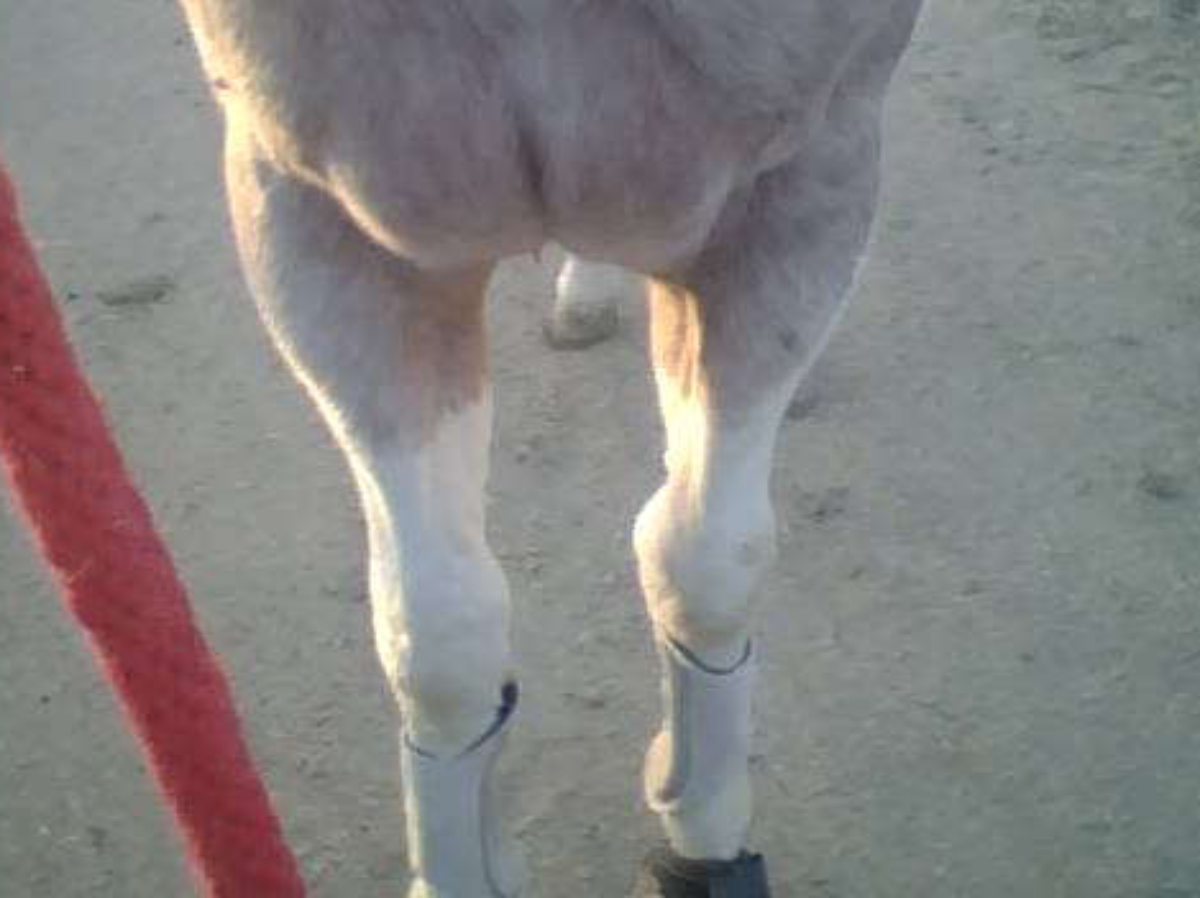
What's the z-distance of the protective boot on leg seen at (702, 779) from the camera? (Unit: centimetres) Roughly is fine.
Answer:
234
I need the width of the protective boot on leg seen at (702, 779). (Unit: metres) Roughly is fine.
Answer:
0.09
